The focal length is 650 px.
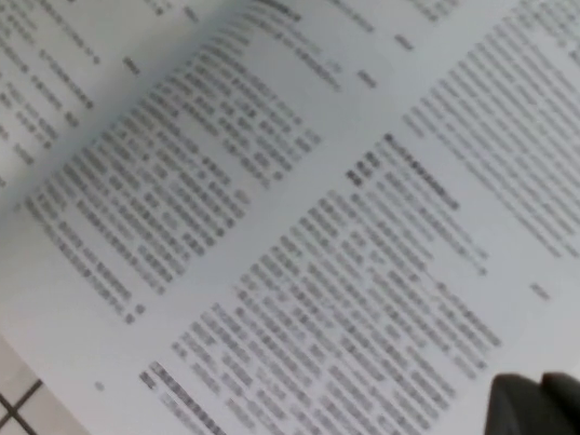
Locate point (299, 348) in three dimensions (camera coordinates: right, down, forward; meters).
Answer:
(0.003, 0.047, 0.232)

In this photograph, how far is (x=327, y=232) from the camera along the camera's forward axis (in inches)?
9.48

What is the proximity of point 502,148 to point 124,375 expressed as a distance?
16.0 centimetres

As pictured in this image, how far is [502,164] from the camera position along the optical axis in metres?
0.246

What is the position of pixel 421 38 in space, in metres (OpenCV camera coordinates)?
(0.051, -0.069, 0.259)

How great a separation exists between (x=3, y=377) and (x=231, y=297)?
0.093m

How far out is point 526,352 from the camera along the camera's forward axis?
23.0 centimetres

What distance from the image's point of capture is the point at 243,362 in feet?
0.757

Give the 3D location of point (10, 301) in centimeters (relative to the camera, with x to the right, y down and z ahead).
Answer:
(-10.0, 3.0, 23.3)

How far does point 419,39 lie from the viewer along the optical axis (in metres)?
0.258

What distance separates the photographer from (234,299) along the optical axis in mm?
235

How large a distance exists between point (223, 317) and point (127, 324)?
3.4cm

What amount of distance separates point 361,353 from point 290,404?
31 mm

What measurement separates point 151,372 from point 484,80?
0.538ft

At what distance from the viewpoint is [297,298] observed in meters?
0.235

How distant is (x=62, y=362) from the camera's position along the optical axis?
22.7cm

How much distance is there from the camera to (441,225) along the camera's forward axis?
0.790 ft

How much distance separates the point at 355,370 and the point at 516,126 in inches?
4.28
